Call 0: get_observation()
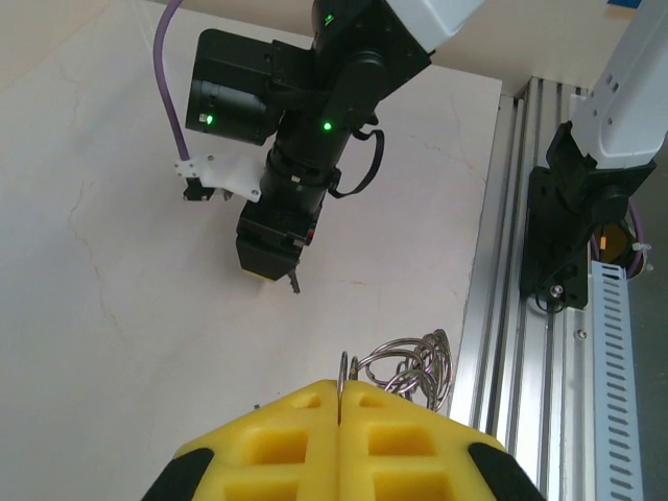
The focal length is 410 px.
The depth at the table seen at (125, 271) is 45 cm.
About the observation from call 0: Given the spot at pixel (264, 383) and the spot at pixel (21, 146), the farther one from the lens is the spot at pixel (21, 146).
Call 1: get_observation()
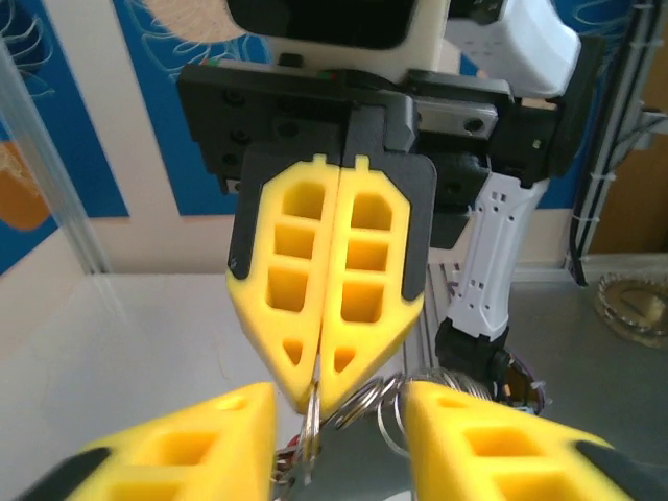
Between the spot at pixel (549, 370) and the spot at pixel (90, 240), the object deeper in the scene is the spot at pixel (90, 240).
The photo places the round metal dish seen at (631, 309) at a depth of 69 cm.
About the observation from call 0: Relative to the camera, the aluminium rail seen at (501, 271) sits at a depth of 47 cm.
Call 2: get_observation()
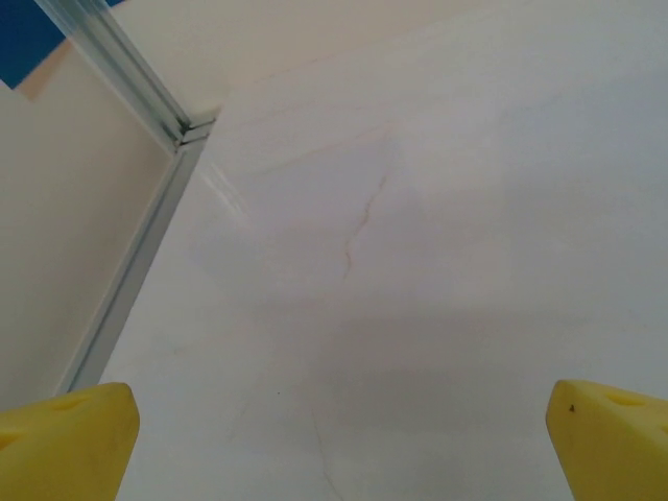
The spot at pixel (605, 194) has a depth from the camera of 23 cm.
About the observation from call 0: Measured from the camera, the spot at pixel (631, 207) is 51 cm away.
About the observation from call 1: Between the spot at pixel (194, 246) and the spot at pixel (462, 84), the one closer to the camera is the spot at pixel (462, 84).
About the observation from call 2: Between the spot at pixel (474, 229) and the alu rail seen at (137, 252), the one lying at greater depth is the alu rail seen at (137, 252).
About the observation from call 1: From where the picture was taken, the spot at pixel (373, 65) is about 12 cm away.
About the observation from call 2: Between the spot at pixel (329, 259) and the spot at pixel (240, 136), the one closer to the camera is the spot at pixel (329, 259).
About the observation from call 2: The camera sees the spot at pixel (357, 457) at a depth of 19 cm.
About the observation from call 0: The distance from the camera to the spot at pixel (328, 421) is 7 cm.
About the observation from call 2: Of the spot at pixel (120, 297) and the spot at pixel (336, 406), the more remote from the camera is the spot at pixel (120, 297).
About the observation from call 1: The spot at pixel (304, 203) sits 11 cm from the camera.
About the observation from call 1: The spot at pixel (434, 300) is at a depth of 77 cm.
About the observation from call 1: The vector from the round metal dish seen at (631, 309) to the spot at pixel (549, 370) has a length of 21 cm.
